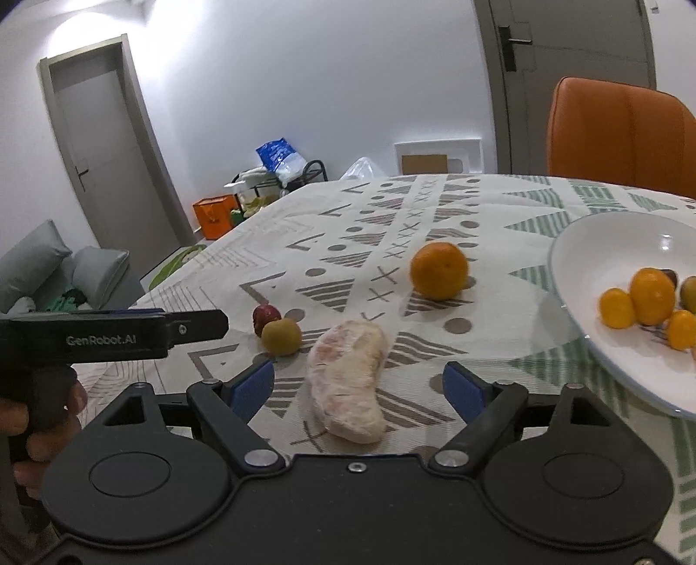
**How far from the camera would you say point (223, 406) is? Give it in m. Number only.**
0.075

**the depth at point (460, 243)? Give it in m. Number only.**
0.277

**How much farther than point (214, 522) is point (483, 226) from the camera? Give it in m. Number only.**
0.259

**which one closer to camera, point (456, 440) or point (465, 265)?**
point (456, 440)

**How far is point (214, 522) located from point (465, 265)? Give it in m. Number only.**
0.210

